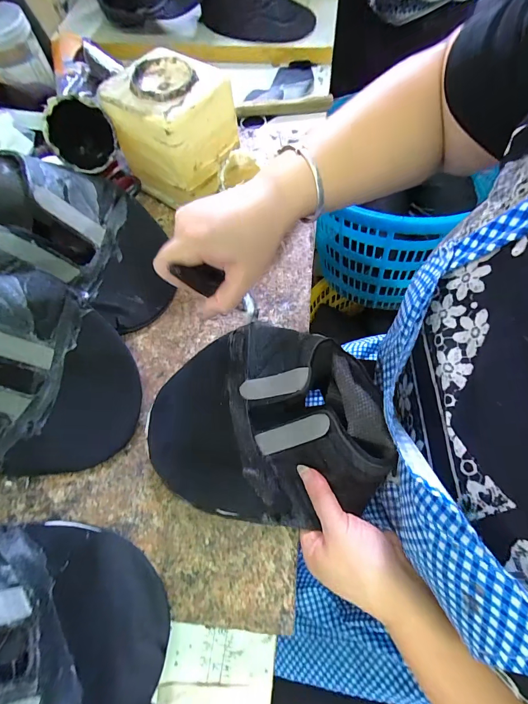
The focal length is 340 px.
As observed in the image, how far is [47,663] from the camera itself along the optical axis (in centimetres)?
20.9

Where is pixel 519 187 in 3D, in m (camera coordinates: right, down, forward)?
(0.134, -0.086, 0.178)

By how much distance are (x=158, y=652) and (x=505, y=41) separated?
476 millimetres

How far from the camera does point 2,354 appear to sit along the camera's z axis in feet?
1.009

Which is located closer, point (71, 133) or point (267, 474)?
point (267, 474)

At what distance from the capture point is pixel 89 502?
30.9 cm

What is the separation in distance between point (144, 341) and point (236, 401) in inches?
5.03

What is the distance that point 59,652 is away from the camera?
0.710ft

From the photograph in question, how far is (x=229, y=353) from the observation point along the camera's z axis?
338 mm

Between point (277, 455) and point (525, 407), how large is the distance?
0.201 m

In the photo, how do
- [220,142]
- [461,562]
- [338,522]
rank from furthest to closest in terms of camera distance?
[220,142], [338,522], [461,562]

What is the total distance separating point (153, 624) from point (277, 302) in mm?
309

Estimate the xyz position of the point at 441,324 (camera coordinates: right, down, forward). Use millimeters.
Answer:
(105, -16, 202)

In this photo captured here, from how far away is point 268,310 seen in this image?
38.0cm

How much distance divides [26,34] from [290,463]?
2.423 ft

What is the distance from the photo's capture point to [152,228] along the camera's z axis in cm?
40.0

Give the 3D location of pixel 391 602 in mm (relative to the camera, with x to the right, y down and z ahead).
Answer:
(86, 168, 228)

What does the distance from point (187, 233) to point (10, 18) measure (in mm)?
585

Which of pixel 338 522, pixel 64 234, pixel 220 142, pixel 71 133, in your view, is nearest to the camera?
pixel 338 522

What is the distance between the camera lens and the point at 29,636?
21.3 cm

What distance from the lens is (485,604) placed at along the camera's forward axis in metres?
0.157

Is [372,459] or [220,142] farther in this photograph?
[220,142]

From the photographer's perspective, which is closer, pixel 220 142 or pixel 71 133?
pixel 220 142
